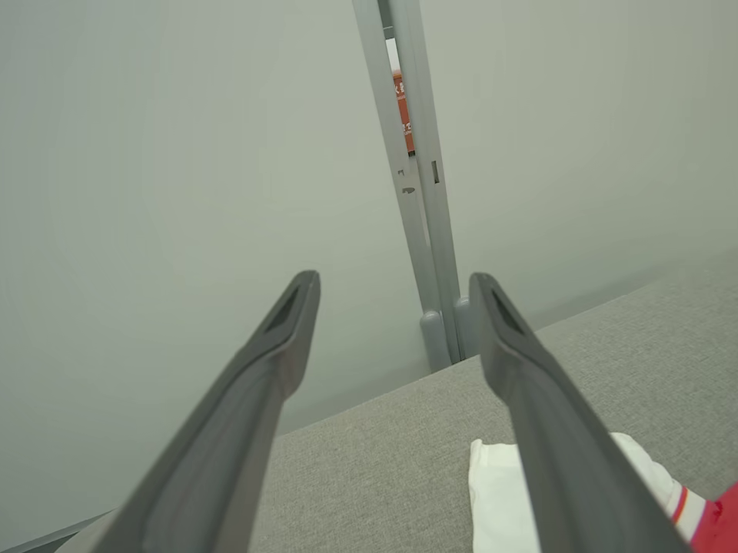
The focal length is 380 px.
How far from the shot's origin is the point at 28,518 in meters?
0.665

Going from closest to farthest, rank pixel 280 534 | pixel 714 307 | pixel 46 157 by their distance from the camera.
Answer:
pixel 280 534
pixel 714 307
pixel 46 157

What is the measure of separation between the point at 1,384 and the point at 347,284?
20.96 inches

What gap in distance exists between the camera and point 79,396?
1.928 ft

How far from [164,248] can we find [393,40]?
16.43 inches

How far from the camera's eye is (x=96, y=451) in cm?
63.9

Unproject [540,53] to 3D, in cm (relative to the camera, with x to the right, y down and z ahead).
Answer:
(25.3, -32.9, 52.4)

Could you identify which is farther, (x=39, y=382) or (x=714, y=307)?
(x=39, y=382)

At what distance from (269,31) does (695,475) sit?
58.1cm

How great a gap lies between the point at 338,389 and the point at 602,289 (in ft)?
1.908

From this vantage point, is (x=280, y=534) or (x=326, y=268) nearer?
(x=280, y=534)

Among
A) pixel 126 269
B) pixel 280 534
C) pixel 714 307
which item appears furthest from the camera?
pixel 126 269

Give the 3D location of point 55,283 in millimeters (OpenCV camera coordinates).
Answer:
(-422, 9, 506)

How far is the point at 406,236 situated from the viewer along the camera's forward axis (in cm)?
60.4

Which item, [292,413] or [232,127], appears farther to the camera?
[292,413]

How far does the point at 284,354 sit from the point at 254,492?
26mm

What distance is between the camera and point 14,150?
428 millimetres

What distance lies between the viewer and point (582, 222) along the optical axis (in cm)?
67.8

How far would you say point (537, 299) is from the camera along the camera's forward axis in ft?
2.409

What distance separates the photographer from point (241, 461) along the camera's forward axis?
2.50 inches

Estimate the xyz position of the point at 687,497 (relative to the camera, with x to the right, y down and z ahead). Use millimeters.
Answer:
(196, 137, 218)

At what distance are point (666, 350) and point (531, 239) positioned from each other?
1.190 ft

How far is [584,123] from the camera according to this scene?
590mm
